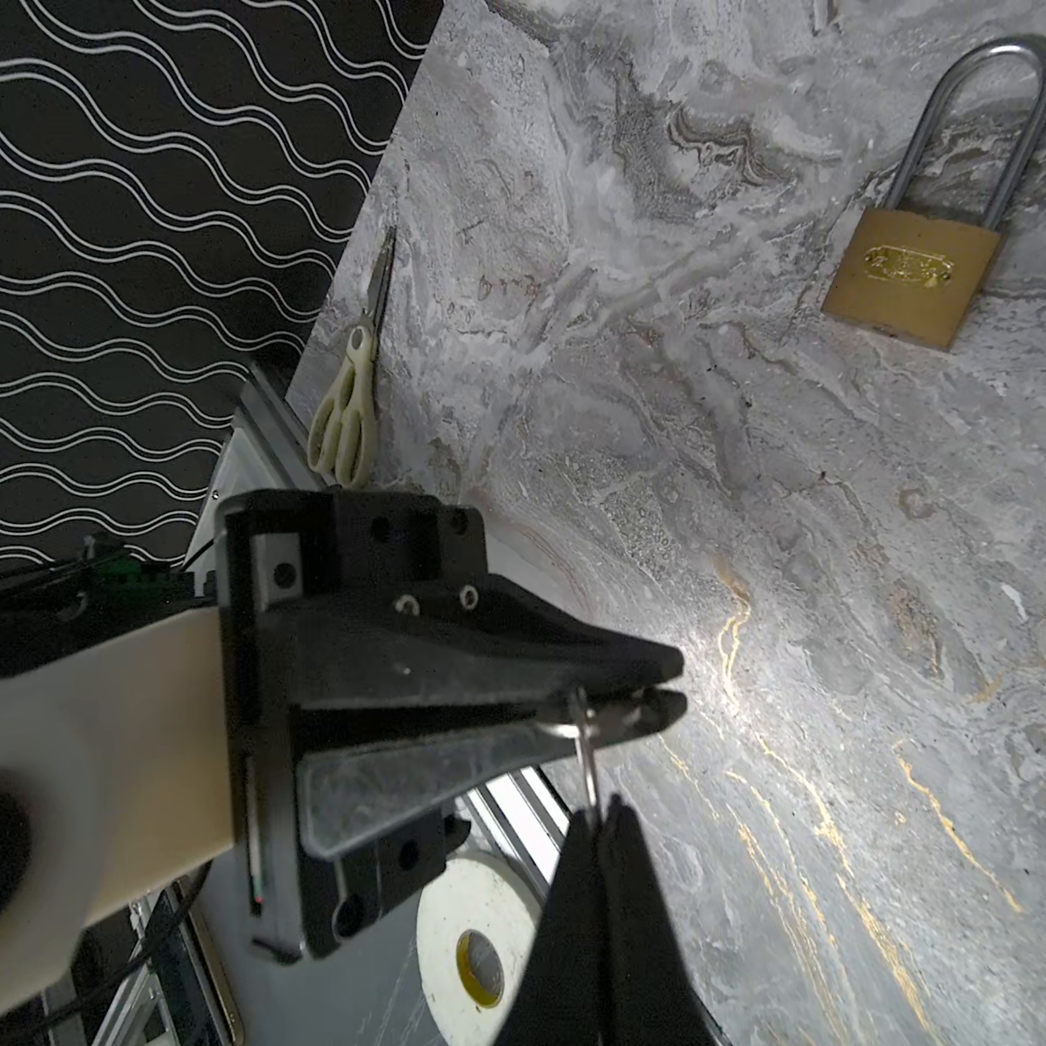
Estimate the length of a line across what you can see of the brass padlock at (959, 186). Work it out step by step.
Physical size ≈ 4.8 cm
Edges: (902, 159), (1005, 208)
Size in the image = sqrt((1005 - 902)^2 + (208 - 159)^2) = 114 px
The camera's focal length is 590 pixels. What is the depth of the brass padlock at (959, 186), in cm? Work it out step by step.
Depth = focal length * physical size / size in the image = 590 * 4.8 / 114 = 24.8 cm
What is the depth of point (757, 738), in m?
0.29
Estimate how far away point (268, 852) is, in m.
0.12
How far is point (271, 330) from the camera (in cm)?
57.0
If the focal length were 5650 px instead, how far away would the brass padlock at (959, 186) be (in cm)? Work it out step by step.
Depth = focal length * physical size / size in the image = 5650 * 4.8 / 114 = 237.9 cm
